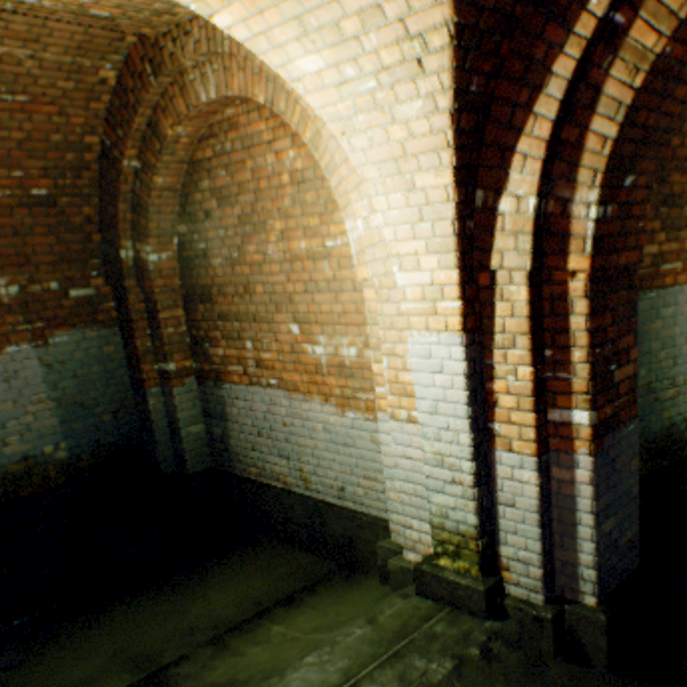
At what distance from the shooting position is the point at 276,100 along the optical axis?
510 cm

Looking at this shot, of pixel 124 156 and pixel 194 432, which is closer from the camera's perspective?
pixel 124 156

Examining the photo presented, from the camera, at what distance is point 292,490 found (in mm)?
6517

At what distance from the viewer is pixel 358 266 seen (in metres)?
4.76

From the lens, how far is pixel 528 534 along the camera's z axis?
151 inches

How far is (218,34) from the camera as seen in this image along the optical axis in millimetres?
5232

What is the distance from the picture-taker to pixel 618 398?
12.3 feet

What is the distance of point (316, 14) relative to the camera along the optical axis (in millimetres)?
3485

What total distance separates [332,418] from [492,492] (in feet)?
6.97

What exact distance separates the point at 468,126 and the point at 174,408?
5052 mm

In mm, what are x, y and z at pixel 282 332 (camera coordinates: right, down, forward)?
(-528, -80, 6138)

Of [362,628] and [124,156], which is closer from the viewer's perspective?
[362,628]

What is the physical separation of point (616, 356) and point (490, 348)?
30.5 inches

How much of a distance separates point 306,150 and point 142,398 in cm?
363

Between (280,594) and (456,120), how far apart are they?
4.22m

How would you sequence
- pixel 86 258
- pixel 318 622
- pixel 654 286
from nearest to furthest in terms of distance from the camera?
pixel 318 622, pixel 654 286, pixel 86 258

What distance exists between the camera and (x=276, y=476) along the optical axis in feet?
21.9

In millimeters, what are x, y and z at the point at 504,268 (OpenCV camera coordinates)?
(933, -423, 3617)

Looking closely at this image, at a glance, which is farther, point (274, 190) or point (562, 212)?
point (274, 190)

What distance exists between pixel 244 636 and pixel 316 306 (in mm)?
2723

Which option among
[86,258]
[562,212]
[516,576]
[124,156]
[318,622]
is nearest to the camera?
[562,212]

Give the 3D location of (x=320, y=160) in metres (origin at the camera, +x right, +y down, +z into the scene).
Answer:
(-0.13, -1.31, 4.86)

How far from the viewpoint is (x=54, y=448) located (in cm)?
726
